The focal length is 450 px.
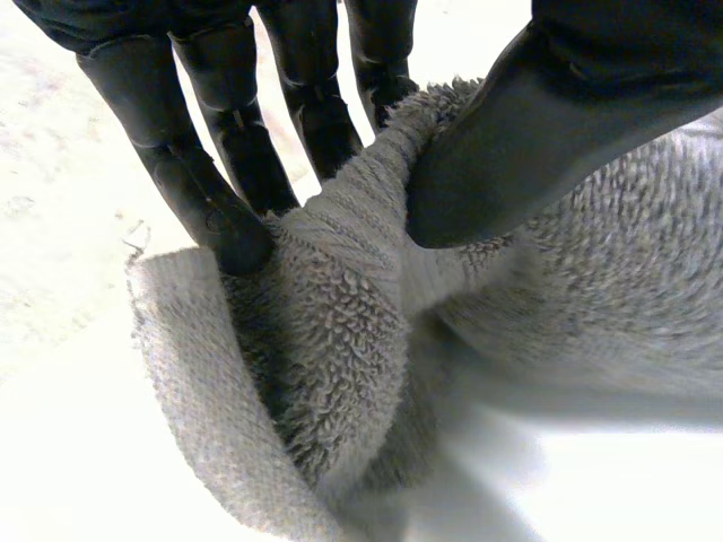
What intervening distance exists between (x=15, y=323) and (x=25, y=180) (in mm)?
185

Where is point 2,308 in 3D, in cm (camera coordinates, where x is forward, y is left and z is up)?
(55.7, 45.6, -4.3)

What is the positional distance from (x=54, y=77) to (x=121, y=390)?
0.404 m

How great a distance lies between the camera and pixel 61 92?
53.7cm

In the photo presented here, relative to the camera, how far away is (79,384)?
17.29 inches

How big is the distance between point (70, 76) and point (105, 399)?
0.408m

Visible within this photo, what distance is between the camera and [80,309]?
0.599 m

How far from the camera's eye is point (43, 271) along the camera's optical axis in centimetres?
56.9

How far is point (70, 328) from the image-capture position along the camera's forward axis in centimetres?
59.7

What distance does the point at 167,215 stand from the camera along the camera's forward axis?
0.623 m

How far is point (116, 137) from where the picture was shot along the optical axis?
22.60 inches

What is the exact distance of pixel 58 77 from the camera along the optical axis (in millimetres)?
532

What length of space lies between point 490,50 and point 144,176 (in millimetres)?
642

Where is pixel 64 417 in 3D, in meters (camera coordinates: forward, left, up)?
(0.390, 0.264, -0.127)

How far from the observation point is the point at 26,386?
1.701 feet

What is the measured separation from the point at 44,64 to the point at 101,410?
42.8 centimetres

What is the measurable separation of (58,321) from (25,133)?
240 mm

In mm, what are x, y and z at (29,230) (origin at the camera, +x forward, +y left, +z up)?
(553, 418, 55)
